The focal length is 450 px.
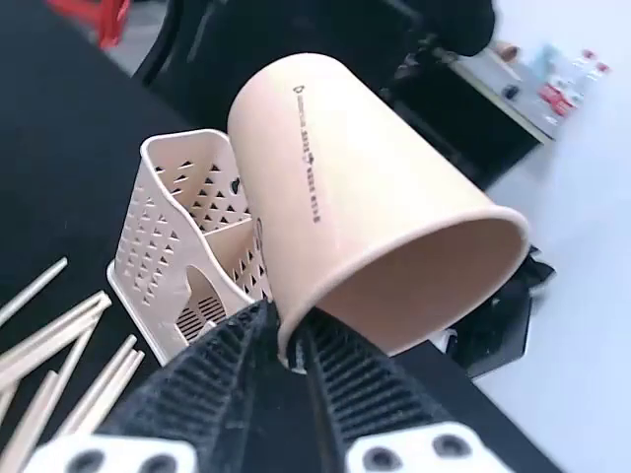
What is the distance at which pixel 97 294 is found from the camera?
15.95 inches

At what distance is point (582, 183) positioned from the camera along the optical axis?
4.817 feet

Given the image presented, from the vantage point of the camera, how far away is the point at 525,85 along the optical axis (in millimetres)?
1853

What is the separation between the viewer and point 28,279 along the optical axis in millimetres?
382

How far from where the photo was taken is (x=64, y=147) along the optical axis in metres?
0.479

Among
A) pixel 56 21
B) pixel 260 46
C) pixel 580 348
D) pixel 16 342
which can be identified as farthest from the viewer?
pixel 580 348

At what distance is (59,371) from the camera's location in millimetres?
353

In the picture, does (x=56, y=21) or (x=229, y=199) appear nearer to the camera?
(x=229, y=199)

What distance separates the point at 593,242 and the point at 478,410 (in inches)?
36.90

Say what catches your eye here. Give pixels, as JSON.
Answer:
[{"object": "raised cup", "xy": [365, 217]}]

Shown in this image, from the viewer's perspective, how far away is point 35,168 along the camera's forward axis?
0.447 m

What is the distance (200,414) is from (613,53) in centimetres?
201.3

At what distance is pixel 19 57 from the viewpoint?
20.46 inches

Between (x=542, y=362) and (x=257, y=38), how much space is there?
39.69 inches

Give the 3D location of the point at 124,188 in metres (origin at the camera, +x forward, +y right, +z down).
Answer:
(0.486, -0.200, -0.044)

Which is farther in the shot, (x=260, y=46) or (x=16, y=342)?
(x=260, y=46)

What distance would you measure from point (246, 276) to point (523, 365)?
3.294 ft

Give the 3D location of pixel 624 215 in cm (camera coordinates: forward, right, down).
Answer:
(123.1, 86.3, -4.0)
